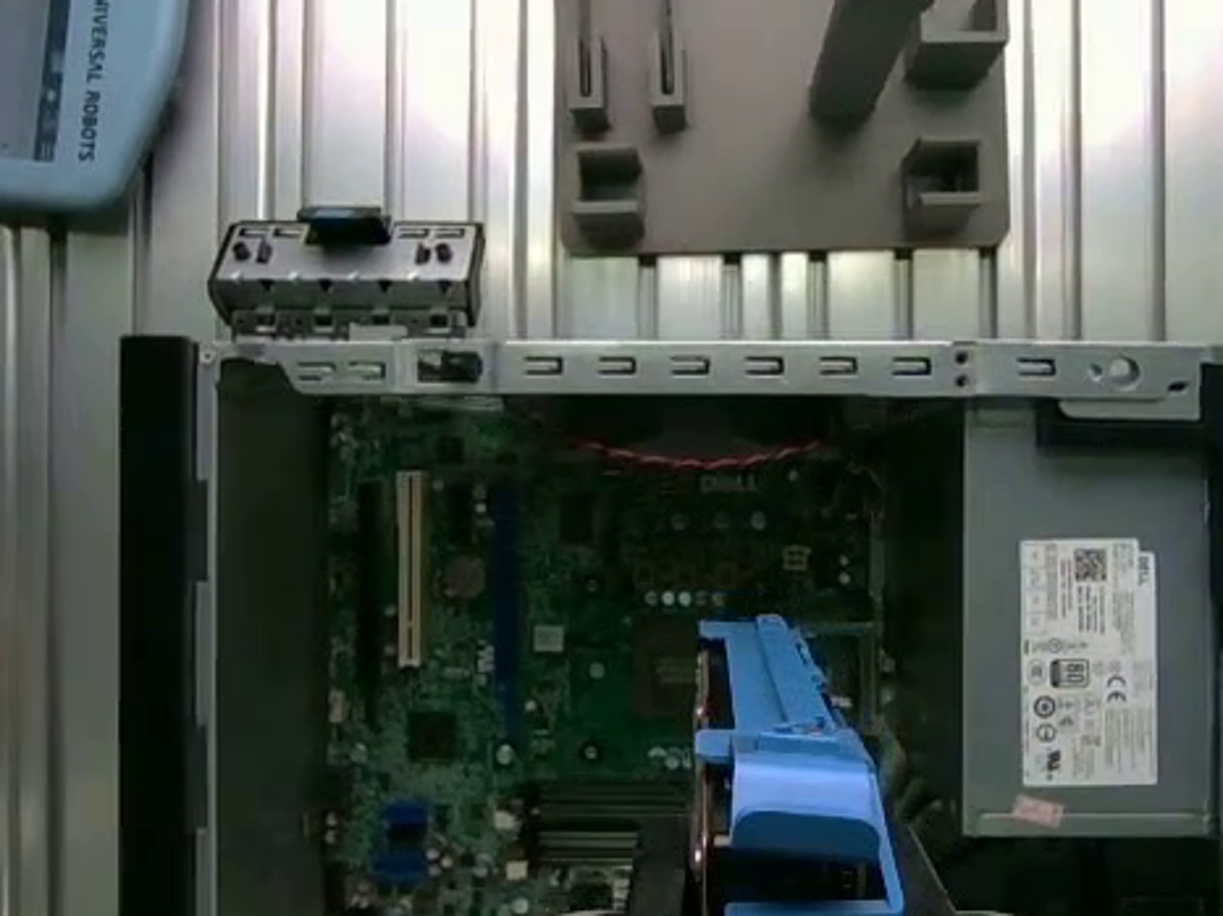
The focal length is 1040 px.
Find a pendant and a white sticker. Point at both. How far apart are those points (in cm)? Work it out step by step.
Pendant: at (22, 3), depth ≈ 45.5 cm
White sticker: at (1090, 646), depth ≈ 32.5 cm
Gap in the image plane ≈ 50.0 cm
Depth gap = 45.5 − 32.5 = 13.0 cm
Straight-line distance = √(gap in the image plane² + depth gap²) = √(50.0² + 13.0²) = 51.7 cm
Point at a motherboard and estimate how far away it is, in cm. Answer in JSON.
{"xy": [560, 633], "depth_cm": 46.5}
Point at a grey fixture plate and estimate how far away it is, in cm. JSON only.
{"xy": [783, 56], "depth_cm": 47.9}
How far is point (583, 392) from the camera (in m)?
0.31
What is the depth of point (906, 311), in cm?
48.7
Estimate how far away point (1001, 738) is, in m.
0.33
